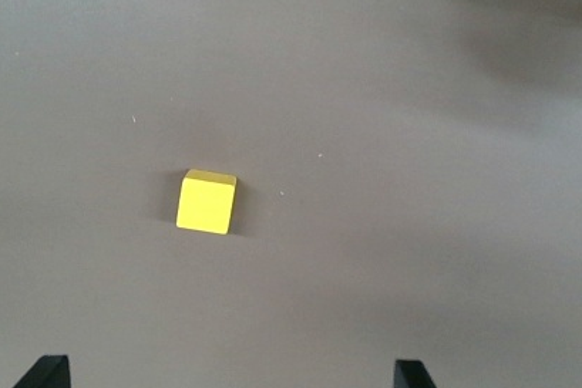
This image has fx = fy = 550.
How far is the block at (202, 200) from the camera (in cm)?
53.0
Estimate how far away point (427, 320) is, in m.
0.606
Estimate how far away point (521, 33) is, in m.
0.550
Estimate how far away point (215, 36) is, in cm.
54.6
